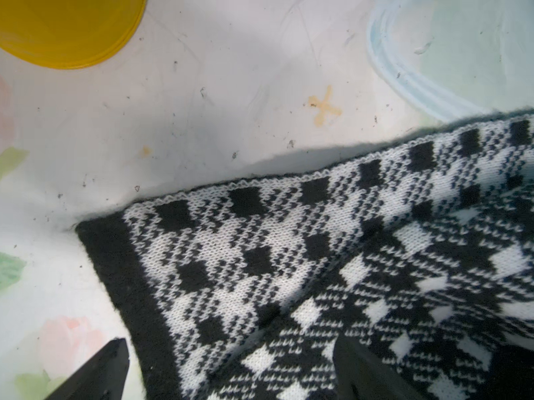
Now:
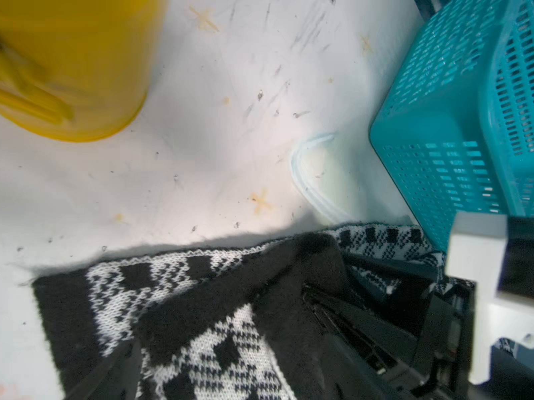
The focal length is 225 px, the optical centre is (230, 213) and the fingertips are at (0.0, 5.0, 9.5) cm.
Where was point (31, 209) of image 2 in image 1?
[60, 153]
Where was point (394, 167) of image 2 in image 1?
out of view
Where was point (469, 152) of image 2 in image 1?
out of view
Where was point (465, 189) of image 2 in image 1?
out of view
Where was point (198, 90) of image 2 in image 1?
out of view
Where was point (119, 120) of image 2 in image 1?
[124, 27]
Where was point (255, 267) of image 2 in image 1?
[320, 197]
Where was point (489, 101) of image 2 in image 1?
out of view
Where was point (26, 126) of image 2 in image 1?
[33, 60]
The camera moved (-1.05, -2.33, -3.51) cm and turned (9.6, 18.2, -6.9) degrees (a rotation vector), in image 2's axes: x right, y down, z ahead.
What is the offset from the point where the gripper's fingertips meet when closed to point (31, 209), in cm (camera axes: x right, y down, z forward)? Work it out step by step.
Same point in image 1: (60, 153)
Lens distortion: small
Corrected for the turn = (60, 153) rotated by (-9.6, -18.2, 6.9) degrees = (-69, 146)
Disparity in x = -69 − 31 = -100 px
Pixels from centre = -69 − 230 = -299 px
Depth = (focal length × move right − pixels from centre × move ahead) / disparity = (225 × (-1.05) − (-299) × (-3.51)) / (-100) = (-236.25 − 1049.49) / (-100) = -1285.74 / (-100) = 12.9 cm
Right of the camera = (x − centre x) × depth / focal length = (31 − 230) × 12.9 / 225 = -11.4 cm
Down from the camera = (y − centre y) × depth / focal length = (209 − 213) × 12.9 / 225 = -0.2 cm
Offset = (right, down, depth) − fingertips = (-11.4, -0.2, 12.9) − (0.0, 5.0, 9.5) = (-11.4, -5.2, 3.4) cm
Is that point where the fingertips would close? no
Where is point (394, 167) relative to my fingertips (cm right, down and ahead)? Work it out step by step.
Same point in image 1: out of view, so can't triangulate
Depth by eye ≈ 25.9 cm
Right of the camera ≈ 18.9 cm
Down from the camera ≈ -5.0 cm
Offset = (right, down, depth) − fingertips = (18.9, -5.0, 25.9) − (0.0, 5.0, 9.5) = (18.9, -10.0, 16.4) cm
Is that point where the fingertips would close? no
